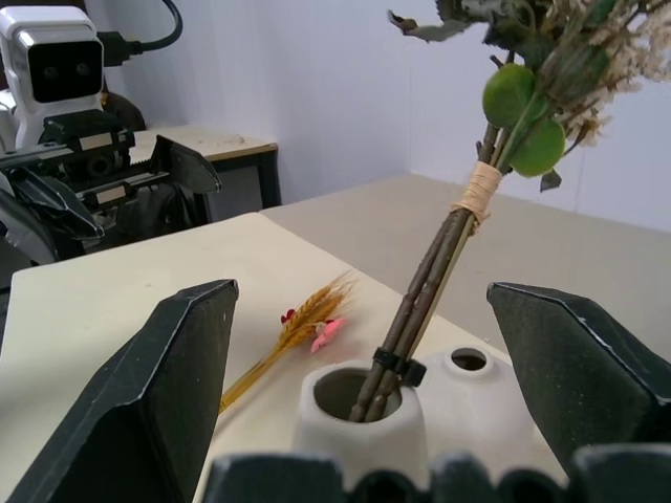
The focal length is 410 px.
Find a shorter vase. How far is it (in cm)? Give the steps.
Pixel: (390, 442)
Opposite edges: (296, 427), (424, 422)
Span in the image = √((424 - 296)² + (427 - 422)²) = 128 px
Physical span ≈ 4.2 cm
Depth = focal length · physical span / span in the image = 410 · 4.2 / 128 = 13.5 cm
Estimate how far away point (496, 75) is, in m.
0.145
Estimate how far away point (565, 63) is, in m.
0.139
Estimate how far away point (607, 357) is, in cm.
6.4
